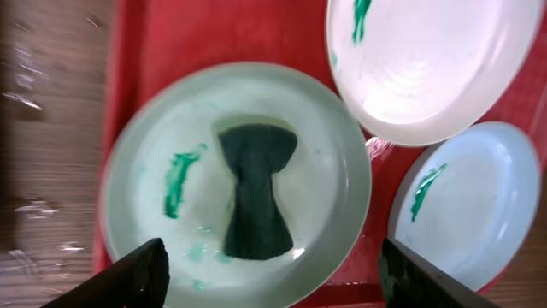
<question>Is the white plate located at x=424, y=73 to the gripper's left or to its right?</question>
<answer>right</answer>
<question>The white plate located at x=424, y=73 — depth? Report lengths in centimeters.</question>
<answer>22.6 centimeters</answer>
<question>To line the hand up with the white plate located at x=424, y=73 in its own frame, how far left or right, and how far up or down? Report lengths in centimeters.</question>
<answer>right by 12.3 centimeters, then up by 3.3 centimeters</answer>
